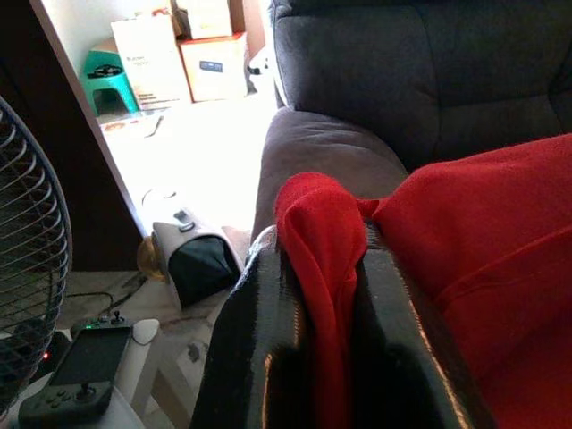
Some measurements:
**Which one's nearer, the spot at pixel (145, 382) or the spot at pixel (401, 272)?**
The spot at pixel (401, 272)

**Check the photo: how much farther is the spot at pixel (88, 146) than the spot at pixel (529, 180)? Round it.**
Roughly 35 inches

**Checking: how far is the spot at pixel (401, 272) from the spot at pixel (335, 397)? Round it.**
Roughly 1 inch

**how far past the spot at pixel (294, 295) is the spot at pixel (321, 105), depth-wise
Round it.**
Roughly 26 inches

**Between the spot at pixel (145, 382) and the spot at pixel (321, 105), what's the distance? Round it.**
Roughly 23 inches

